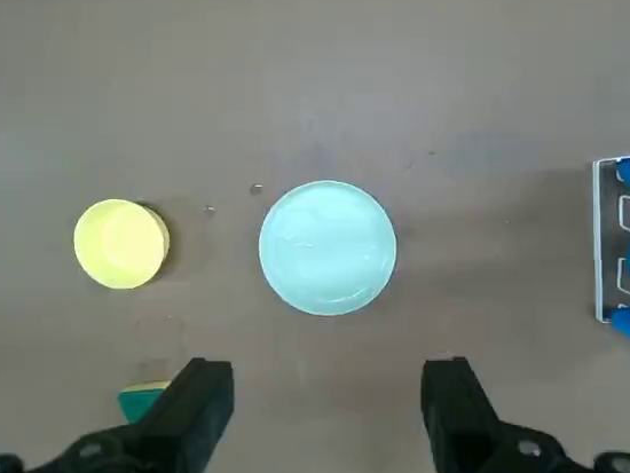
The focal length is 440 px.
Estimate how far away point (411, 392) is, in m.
0.641
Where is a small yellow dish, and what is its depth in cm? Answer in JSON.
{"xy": [121, 239], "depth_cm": 61.0}
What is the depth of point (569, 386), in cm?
63.5
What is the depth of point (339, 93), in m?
0.583
